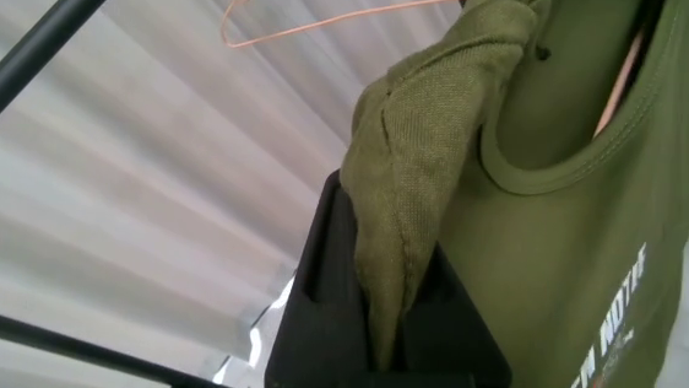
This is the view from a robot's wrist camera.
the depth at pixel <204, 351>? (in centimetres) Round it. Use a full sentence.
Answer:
In this image, the depth of pixel <204, 351> is roughly 138 centimetres.
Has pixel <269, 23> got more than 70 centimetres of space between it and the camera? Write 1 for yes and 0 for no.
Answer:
1
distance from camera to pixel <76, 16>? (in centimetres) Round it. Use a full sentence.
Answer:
From where the picture was taken, pixel <76, 16> is about 45 centimetres away.
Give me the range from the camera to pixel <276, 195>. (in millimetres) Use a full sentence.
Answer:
The range from the camera to pixel <276, 195> is 1386 millimetres.
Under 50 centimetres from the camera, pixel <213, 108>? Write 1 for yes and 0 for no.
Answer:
0
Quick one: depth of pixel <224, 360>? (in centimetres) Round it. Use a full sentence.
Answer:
In camera coordinates, pixel <224, 360> has a depth of 145 centimetres.
